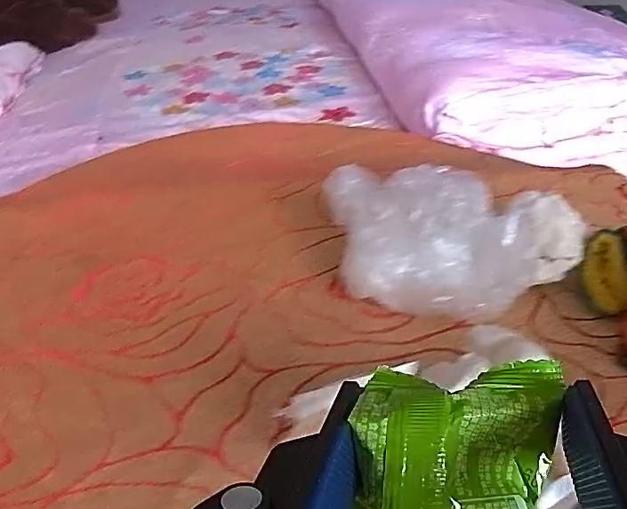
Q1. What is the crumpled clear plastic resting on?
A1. It is resting on the orange surface with red rose line patterns.

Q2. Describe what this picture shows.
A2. A gripper holds a shiny green wrapper over an orange rose-patterned surface with crumpled clear plastic and white scraps on it, and pink bedding lies behind.

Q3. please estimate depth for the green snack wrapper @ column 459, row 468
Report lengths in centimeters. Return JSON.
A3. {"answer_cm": 9.9}

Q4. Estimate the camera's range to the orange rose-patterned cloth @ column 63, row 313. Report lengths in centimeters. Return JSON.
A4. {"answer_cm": 28.3}

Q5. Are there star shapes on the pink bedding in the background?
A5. Yes, colorful stars.

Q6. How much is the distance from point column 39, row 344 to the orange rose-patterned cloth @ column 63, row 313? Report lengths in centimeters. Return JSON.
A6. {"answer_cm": 2.5}

